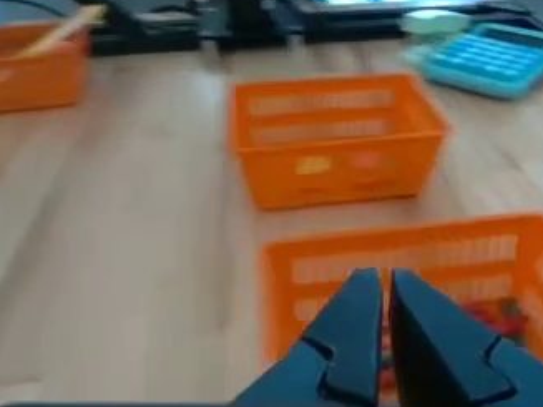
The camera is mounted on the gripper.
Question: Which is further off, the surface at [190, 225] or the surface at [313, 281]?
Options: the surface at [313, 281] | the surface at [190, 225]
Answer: the surface at [190, 225]

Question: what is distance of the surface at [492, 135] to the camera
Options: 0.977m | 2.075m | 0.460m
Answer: 0.460m

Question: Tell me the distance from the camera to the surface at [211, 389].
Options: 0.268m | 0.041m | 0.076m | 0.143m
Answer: 0.268m

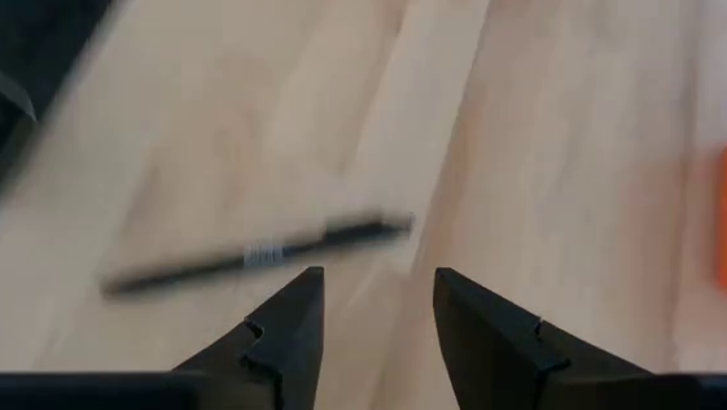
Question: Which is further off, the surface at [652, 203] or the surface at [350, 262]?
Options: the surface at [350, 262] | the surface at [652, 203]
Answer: the surface at [652, 203]

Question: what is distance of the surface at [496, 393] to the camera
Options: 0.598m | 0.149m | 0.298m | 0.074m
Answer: 0.074m

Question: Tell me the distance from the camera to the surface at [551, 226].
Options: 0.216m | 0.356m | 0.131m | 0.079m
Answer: 0.216m

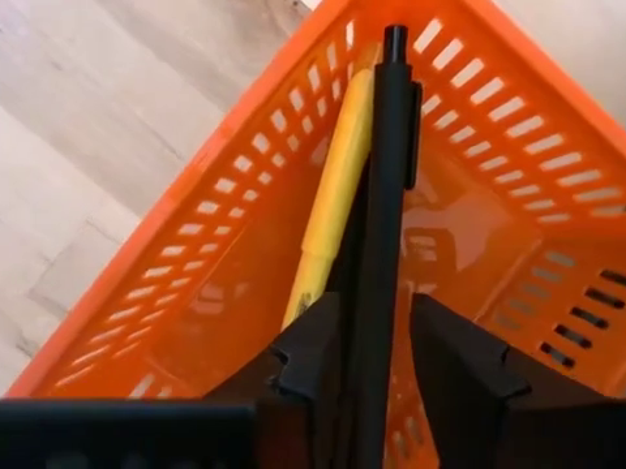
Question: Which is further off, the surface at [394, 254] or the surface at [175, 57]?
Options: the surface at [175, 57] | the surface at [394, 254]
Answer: the surface at [175, 57]

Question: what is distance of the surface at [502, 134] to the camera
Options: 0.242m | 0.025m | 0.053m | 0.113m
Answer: 0.113m

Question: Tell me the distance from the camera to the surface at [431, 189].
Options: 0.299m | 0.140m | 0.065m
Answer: 0.140m

